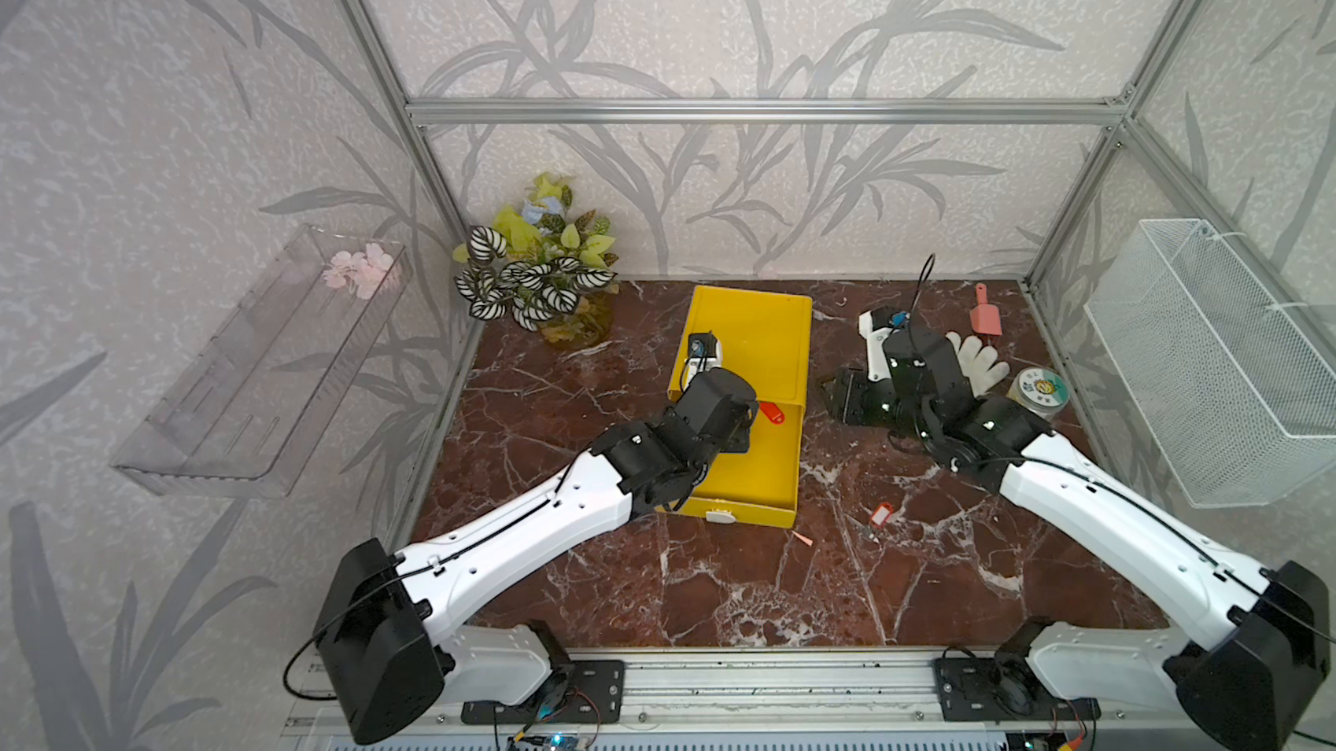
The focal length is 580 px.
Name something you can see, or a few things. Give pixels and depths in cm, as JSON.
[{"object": "pink plastic scoop", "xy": [987, 321], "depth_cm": 113.2}]
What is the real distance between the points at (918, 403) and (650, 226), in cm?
72.6
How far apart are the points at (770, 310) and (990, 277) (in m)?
0.64
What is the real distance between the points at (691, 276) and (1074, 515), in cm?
90.3
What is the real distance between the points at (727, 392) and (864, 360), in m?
0.59
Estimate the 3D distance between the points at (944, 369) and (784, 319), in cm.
33.8
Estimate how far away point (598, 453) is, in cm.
53.1
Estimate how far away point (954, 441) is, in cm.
55.3
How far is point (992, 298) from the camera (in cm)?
120.2
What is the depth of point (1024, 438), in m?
0.53
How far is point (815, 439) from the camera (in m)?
0.99
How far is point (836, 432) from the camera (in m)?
1.00
